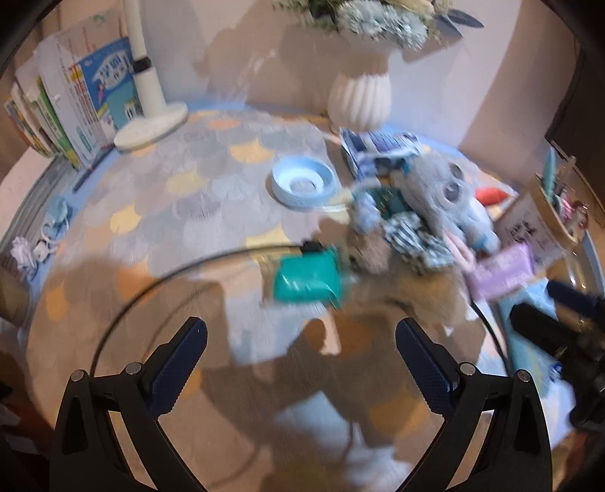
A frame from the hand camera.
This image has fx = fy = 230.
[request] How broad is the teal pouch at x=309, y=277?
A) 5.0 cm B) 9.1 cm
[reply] A
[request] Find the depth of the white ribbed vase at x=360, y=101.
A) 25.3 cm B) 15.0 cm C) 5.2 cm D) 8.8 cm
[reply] A
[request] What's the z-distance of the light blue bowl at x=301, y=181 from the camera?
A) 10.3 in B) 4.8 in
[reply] A
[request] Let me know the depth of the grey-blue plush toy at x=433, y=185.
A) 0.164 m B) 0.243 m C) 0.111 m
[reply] A
